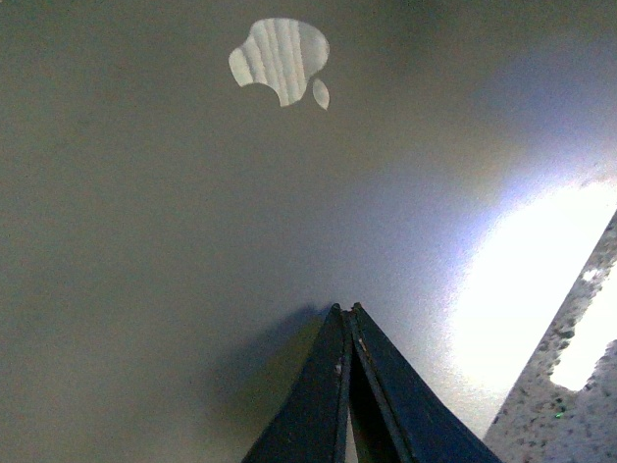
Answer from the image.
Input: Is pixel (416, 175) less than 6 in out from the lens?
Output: yes
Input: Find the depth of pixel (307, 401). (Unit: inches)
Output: 2.6 in
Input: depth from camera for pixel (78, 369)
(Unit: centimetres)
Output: 10.3 cm
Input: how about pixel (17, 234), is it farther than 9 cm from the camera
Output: yes
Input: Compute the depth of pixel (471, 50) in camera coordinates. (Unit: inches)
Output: 4.4 in
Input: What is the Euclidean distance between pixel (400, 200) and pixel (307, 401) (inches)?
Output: 2.4 in
